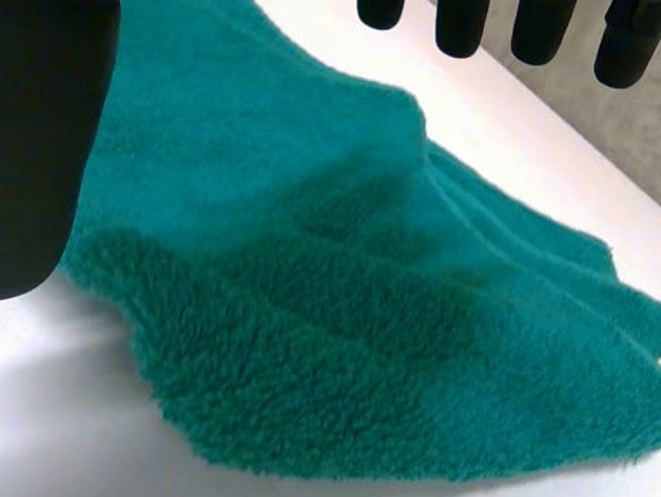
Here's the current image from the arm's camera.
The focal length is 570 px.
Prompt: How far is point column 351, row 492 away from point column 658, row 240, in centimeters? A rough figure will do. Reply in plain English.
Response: Somewhere around 43 cm.

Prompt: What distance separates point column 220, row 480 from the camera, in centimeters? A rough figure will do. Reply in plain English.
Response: Its depth is about 15 cm.

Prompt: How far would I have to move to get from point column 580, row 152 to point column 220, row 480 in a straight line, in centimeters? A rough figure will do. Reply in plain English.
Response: Best guess: 51 cm.

